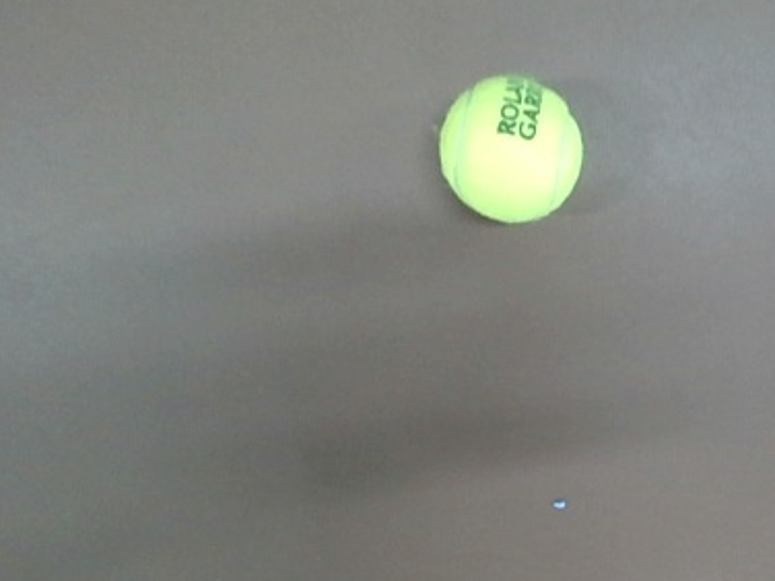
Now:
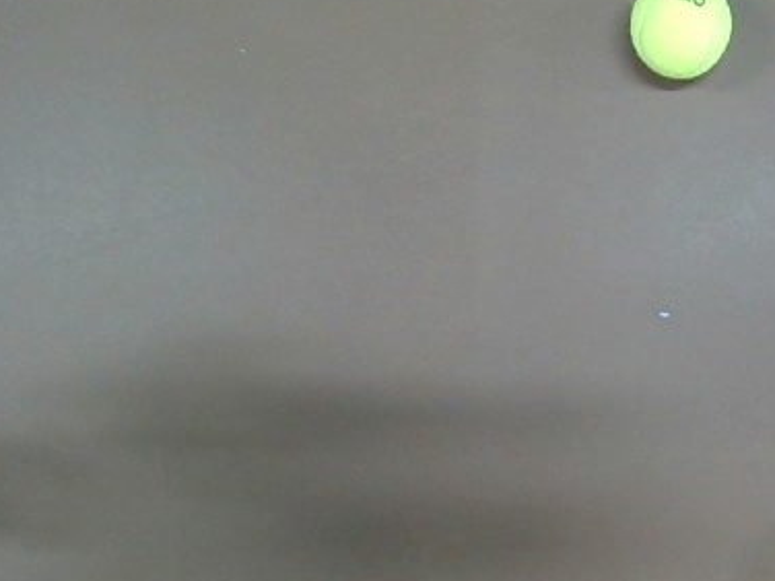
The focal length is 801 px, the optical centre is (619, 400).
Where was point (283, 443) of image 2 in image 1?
out of view
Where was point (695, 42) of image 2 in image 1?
[534, 185]
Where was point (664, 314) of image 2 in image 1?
[560, 504]
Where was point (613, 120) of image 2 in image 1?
[447, 275]
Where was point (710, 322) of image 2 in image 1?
[619, 503]
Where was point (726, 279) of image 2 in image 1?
[631, 449]
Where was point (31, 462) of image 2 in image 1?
out of view
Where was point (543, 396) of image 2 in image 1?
out of view
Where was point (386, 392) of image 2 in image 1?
out of view
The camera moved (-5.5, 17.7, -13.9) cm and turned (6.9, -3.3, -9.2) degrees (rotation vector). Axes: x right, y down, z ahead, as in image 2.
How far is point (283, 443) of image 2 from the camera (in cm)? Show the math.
Match in image 1: out of view, so can't triangulate
Estimated depth ≈ 62.4 cm
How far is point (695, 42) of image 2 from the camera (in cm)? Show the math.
Match in image 1: (534, 185)
Lens distortion: small
Without the rotation = (534, 185) rotated by (-6.9, 3.3, 9.2) degrees = (609, 279)
Parallax in y = 279 − 42 = 237 px
Pixels from centre = 279 − 400 = -121 px
Depth = (focal length × move down − pixels from centre × move ahead) / parallax = (801 × 17.7 − (-121) × (-13.9)) / 237 = (14177.7 − 1681.9) / 237 = 12495.8 / 237 = 52.7 cm
